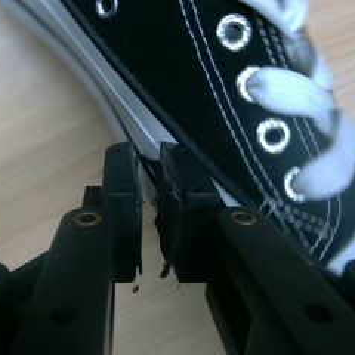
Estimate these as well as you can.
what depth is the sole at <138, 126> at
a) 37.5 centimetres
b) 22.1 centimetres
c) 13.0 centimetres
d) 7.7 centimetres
c)
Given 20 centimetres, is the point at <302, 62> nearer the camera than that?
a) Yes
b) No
a)
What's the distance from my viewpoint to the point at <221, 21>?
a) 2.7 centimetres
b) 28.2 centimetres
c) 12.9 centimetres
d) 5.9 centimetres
c)
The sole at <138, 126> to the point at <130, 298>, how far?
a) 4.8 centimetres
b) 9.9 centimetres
b)
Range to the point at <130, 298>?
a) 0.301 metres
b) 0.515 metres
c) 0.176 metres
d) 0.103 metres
c)
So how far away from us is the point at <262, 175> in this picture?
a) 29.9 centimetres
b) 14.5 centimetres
b)
